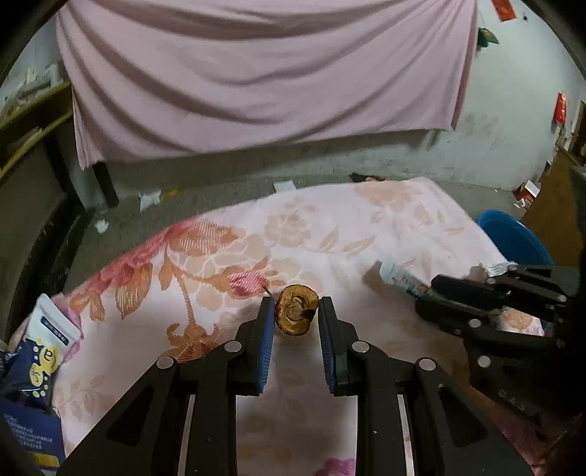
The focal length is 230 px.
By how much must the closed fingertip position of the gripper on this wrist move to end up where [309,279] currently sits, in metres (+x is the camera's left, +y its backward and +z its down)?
(-0.010, -0.012, -0.013)

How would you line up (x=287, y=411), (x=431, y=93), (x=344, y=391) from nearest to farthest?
1. (x=344, y=391)
2. (x=287, y=411)
3. (x=431, y=93)

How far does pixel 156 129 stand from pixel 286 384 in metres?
0.871

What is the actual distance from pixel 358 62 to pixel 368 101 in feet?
0.590

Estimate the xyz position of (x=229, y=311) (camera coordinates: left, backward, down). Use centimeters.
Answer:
(3.7, -12.2, 3.7)

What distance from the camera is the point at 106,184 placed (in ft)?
2.569

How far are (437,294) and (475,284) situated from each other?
0.030 meters

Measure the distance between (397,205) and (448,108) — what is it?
1.067 meters

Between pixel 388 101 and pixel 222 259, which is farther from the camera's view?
pixel 388 101

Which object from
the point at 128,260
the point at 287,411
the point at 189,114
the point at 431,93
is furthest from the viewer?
the point at 431,93

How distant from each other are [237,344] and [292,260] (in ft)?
0.260

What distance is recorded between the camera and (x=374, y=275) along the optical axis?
0.489 feet

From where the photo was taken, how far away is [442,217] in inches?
7.24

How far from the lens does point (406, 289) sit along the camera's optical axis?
0.455ft

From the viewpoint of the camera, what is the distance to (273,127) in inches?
30.01

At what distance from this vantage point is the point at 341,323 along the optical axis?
3.72 inches

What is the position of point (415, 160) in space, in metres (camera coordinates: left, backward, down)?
(-0.707, -1.103, -0.497)

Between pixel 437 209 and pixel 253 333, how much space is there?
0.202 m

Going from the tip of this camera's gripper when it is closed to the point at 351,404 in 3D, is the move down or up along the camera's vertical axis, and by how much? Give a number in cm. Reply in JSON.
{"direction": "down", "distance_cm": 4.3}

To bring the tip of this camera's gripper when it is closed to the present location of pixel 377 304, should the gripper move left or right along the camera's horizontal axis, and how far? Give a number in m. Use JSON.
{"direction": "right", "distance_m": 0.055}

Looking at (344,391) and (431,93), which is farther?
(431,93)

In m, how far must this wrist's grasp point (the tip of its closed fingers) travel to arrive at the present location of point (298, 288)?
0.018

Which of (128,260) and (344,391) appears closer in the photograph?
(344,391)

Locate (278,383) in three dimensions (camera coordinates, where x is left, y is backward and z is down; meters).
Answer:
(0.008, -0.096, 0.067)

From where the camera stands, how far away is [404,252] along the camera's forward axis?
161mm

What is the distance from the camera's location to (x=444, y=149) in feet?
3.441

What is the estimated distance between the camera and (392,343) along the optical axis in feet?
0.381
